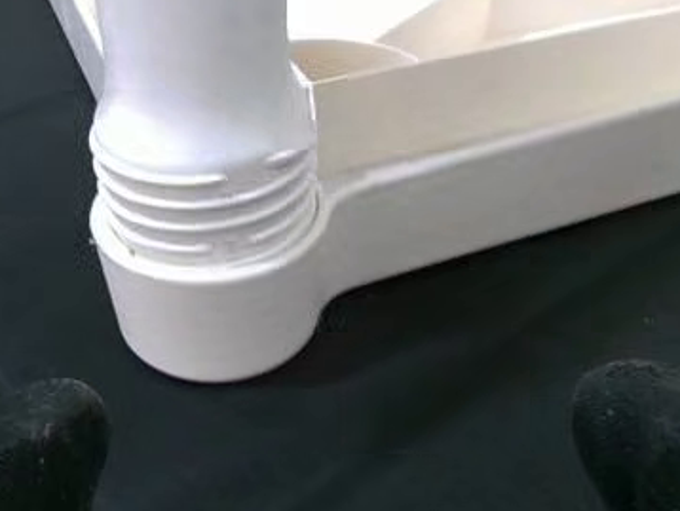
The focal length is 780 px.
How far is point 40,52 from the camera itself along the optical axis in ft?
1.092

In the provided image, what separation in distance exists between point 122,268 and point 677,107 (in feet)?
0.546

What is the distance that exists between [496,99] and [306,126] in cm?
6.1

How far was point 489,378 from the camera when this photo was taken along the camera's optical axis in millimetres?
206

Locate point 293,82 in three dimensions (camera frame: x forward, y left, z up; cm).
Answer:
(16.7, 1.0, 3.6)

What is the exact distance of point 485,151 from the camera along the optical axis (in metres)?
0.211

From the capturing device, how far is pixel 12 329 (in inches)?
8.05

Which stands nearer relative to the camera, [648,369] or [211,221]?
[648,369]

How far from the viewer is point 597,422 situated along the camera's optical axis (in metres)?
0.096

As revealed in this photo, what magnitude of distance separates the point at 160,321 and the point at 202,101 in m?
0.055

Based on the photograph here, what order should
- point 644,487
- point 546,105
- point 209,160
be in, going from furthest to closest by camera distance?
point 546,105, point 209,160, point 644,487

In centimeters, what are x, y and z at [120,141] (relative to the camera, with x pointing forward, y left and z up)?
(15.7, 4.5, 2.3)

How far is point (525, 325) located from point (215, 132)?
110mm

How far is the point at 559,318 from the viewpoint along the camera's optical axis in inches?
8.87

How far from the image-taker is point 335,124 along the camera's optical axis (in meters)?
0.188

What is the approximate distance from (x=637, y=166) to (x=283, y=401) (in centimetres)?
13.3

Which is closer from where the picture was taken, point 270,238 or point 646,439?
point 646,439

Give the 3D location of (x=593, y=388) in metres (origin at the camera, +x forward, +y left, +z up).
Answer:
(0.098, -0.031, -0.017)

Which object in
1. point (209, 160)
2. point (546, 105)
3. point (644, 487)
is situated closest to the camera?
point (644, 487)

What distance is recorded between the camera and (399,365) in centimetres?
20.6

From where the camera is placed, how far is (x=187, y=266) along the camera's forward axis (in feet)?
0.560

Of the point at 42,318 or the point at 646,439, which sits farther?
the point at 42,318

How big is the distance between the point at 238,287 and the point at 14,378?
0.066m
